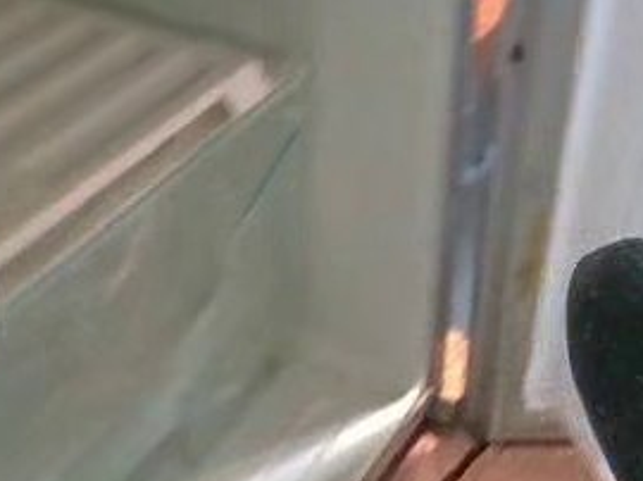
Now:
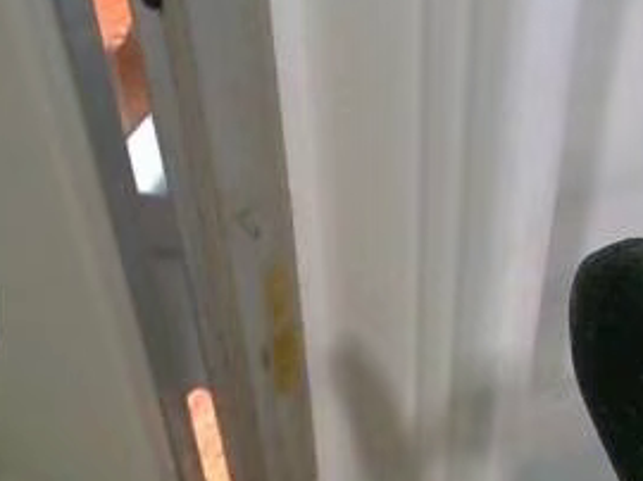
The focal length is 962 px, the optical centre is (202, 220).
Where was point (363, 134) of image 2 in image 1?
[612, 148]
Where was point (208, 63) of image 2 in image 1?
[535, 97]
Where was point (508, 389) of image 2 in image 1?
out of view
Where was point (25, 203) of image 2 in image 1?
[404, 153]
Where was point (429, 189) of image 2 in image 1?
[640, 179]
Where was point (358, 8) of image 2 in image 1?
[624, 86]
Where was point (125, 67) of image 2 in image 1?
[485, 90]
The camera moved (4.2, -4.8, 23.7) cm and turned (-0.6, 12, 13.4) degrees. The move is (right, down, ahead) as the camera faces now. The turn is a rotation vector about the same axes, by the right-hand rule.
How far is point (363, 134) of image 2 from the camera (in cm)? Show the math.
In image 1: (612, 148)
Lens distortion: small
Corrected for the turn = (612, 148) rotated by (0.6, -12, -13.4) degrees = (366, 78)
Disparity in y = 78 - 134 = -56 px
Pixels from centre = 78 - 220 = -142 px
Depth = (focal length · move down - pixels from centre · move ahead) / disparity = (962 · (-4.8) - (-142) · 23.7) / (-56) = (-4617.6 - (-3365.4)) / (-56) = -1252.2 / (-56) = 22.4 cm
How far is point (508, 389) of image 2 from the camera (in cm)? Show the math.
In image 1: out of view, so can't triangulate
Depth ≈ 22.0 cm
